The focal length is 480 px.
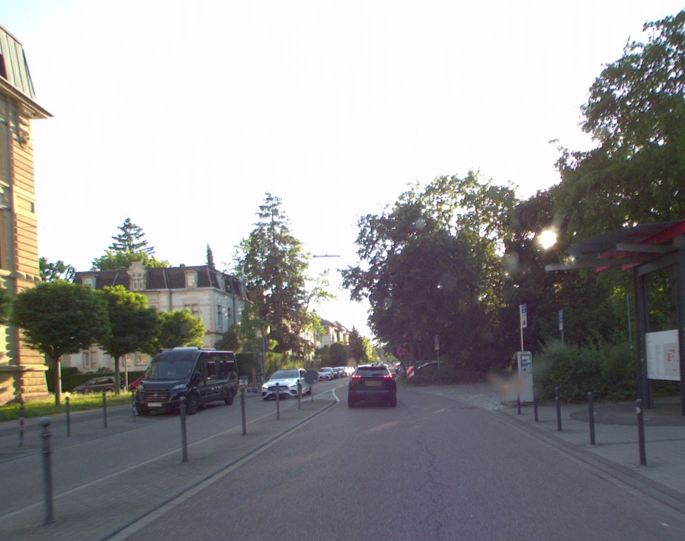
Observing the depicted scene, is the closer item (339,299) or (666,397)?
(666,397)

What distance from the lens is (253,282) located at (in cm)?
6600

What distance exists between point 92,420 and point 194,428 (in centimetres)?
551

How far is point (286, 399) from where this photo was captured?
22.6 m

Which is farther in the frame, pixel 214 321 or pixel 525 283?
pixel 214 321

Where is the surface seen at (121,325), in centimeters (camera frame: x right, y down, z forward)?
(-1144, 296, 2649)

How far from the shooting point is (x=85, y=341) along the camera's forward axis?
2301cm

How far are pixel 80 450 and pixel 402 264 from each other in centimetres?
2282

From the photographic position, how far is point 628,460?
609cm

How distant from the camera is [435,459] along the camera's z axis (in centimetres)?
701

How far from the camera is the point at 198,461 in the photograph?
748 centimetres

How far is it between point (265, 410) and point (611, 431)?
12370 mm

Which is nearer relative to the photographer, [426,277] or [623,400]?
[623,400]

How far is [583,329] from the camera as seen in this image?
72.0 ft

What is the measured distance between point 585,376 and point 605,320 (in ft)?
23.1

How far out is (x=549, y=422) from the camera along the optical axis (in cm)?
1054

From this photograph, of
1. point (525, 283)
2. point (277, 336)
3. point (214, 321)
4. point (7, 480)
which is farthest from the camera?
point (277, 336)

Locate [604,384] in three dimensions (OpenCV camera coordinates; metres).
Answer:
(8.30, 3.48, 13.93)

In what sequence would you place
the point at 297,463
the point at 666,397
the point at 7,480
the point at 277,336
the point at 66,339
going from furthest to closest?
the point at 277,336 > the point at 66,339 > the point at 666,397 > the point at 7,480 > the point at 297,463

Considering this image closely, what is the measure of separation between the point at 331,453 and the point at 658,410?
28.8ft

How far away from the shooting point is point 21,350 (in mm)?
27137

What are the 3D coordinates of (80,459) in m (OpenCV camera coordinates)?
(-4.88, 3.52, 9.12)

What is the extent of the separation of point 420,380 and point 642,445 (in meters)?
24.2
